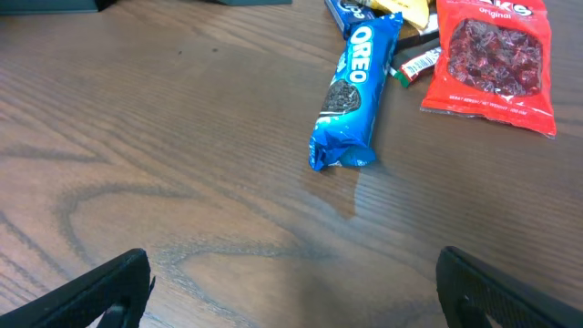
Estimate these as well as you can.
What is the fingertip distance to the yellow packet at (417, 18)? Approximately 11.8 inches
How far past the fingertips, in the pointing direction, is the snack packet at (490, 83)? Approximately 7.2 inches
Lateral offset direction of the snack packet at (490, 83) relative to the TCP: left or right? Right
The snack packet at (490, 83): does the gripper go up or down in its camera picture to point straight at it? Up
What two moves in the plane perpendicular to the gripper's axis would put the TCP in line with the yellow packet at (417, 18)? 5.0 inches to the right, 3.2 inches up
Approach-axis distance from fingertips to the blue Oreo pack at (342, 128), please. Approximately 4.8 inches
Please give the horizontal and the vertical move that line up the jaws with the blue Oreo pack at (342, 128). 1.4 inches to the right, 0.3 inches up
